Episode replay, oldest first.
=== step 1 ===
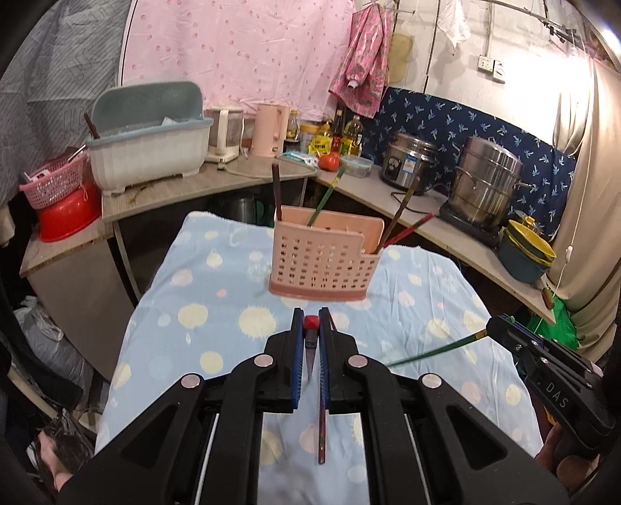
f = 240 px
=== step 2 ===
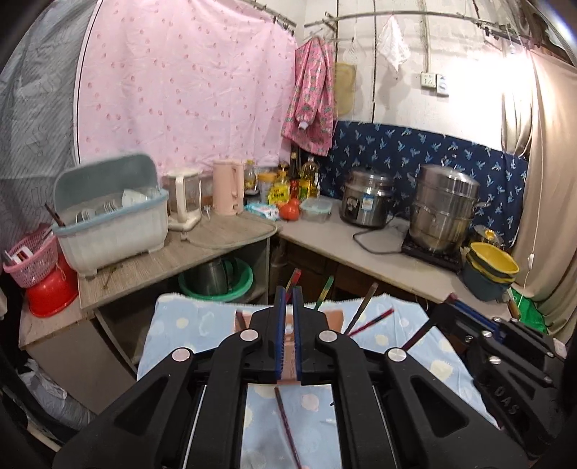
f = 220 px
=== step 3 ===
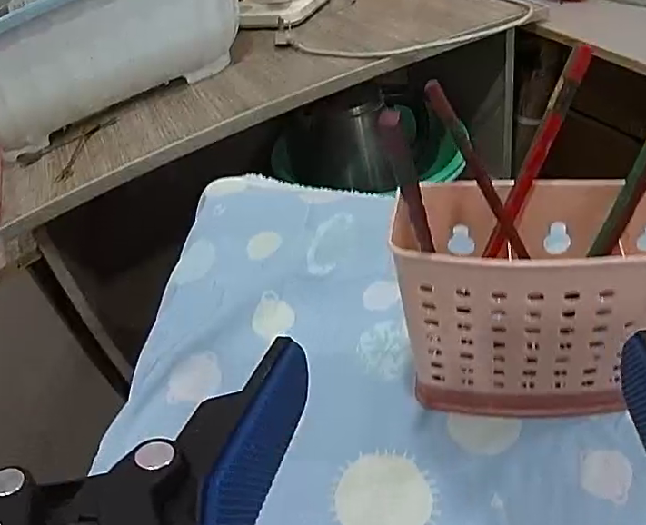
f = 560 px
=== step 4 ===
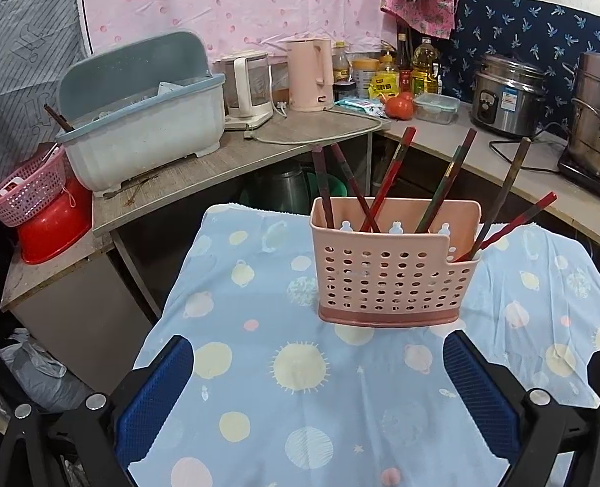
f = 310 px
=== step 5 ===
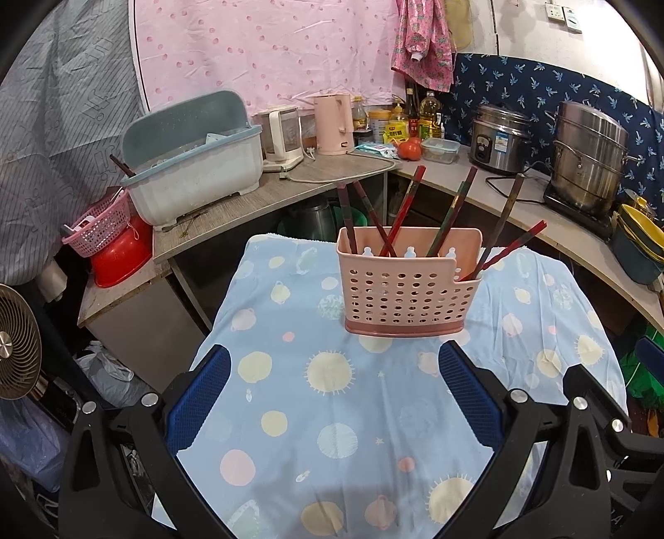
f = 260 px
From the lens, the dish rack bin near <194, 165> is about 532 mm away.
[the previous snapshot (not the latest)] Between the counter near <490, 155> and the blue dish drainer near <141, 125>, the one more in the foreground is the blue dish drainer.
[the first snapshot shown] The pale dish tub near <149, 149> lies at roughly 510 mm from the camera.
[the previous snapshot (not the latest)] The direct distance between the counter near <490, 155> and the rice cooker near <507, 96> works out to 248 mm.
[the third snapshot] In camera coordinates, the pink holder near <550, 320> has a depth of 282 mm.
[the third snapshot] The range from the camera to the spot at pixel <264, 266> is 489 mm.
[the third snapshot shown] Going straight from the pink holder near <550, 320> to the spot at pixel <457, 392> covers 96 mm.
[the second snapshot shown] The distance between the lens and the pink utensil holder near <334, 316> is 375 mm.
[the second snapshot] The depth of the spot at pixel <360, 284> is 843 mm.
